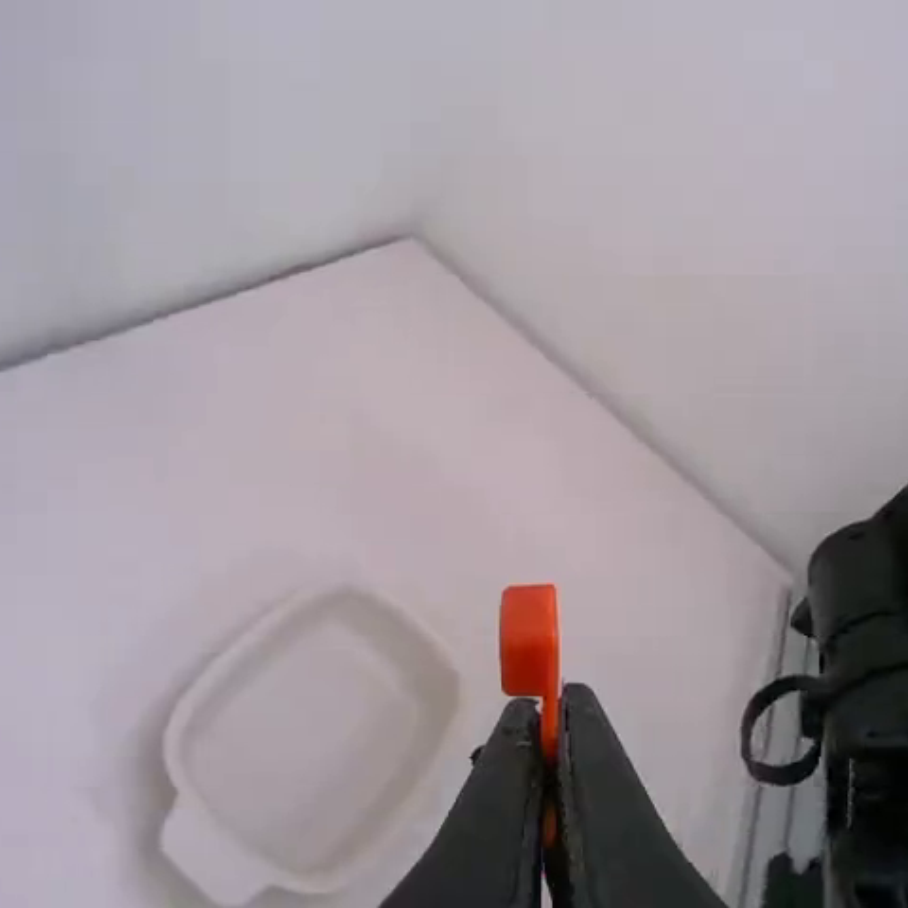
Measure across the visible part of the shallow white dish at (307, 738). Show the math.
Actual span ≈ 15.0 cm
Edge pixels: (206, 669), (393, 831)
Span in the image = sqrt((393 - 206)^2 + (831 - 669)^2) = 247 px
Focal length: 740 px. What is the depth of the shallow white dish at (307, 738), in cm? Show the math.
Depth = focal length * actual span / span in the image = 740 * 15.0 / 247 = 44.9 cm
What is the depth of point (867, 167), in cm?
75.5
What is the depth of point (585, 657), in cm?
66.7
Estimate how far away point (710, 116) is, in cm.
79.1
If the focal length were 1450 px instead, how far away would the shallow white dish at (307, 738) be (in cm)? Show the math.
Depth = focal length * actual span / span in the image = 1450 * 15.0 / 247 = 88.1 cm
